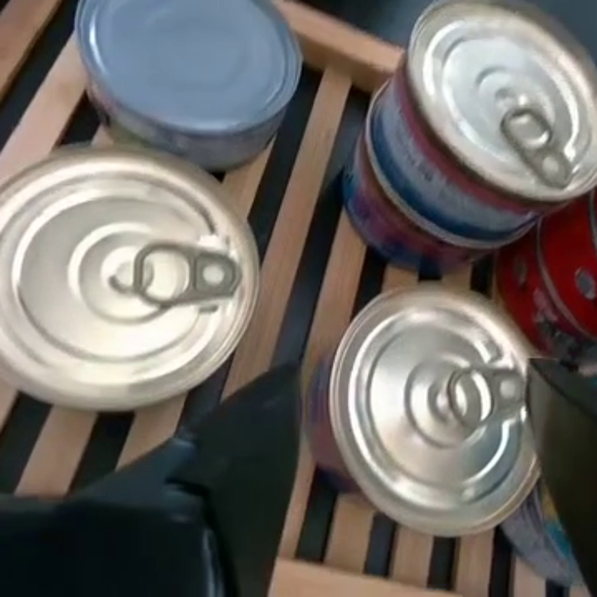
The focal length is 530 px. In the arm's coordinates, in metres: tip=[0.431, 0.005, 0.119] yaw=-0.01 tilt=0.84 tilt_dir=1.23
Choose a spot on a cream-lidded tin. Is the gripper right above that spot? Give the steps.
Cream-lidded tin: pixel (431, 407)
Spot straight below the gripper: (282, 459)
Offset right in the picture ≈ 0.046 m
Offset up in the picture ≈ 0.015 m
Picture right, in the arm's axes = (cos(yaw), sin(yaw)) = (cos(-0.01), sin(-0.01)) = (1.000, -0.010)
Picture up, in the arm's axes = (-sin(yaw), cos(yaw)) = (0.010, 1.000)
Move = offset right * picture right + offset up * picture up = 0.046 * (1.000, -0.010) + 0.015 * (0.010, 1.000) = (0.046, 0.015) m
Target = tip + move = (0.431, 0.005) + (0.046, 0.015) = (0.477, 0.020) m
Distance to move = sqrt(0.046^2 + 0.015^2) = 0.048 m
Lined up (within 0.02 m)? 0.048 >= 0.02, so no
